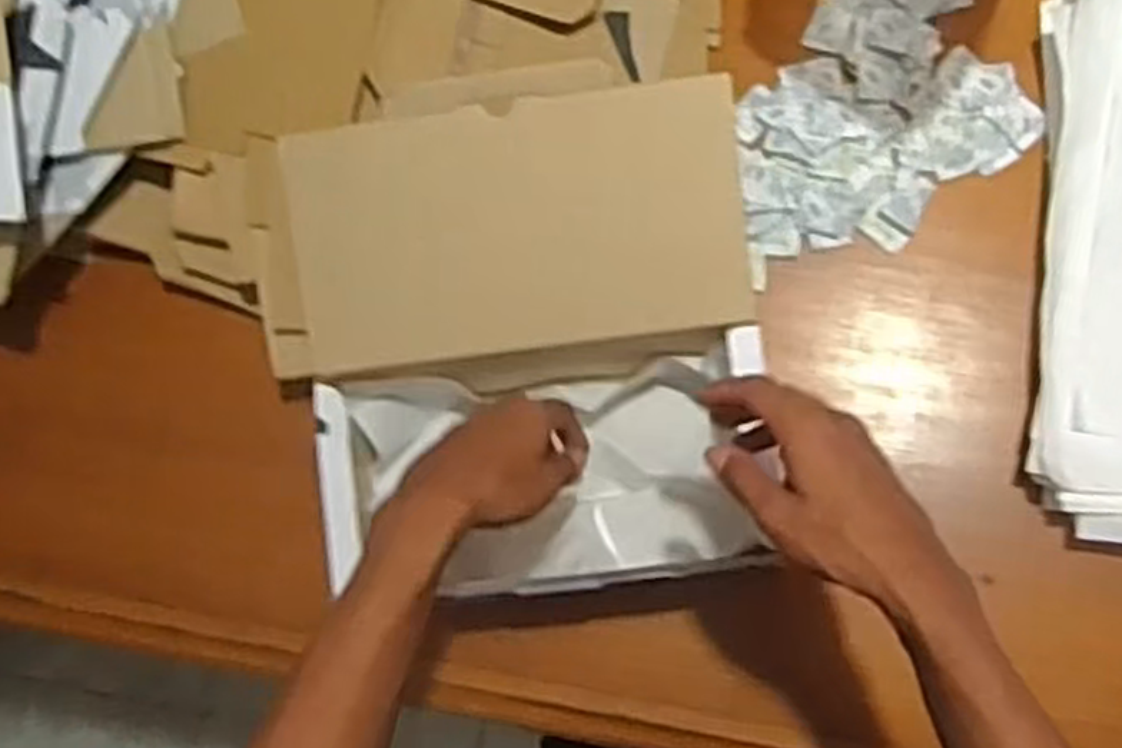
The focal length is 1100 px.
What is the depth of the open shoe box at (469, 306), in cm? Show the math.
Opposite edges: (513, 101), (577, 591)
True size ≈ 31.8 cm
Size in the image = √((577 - 513)² + (591 - 101)²) = 494 px
Depth = focal length · true size / size in the image = 1100 · 31.8 / 494 = 70.8 cm
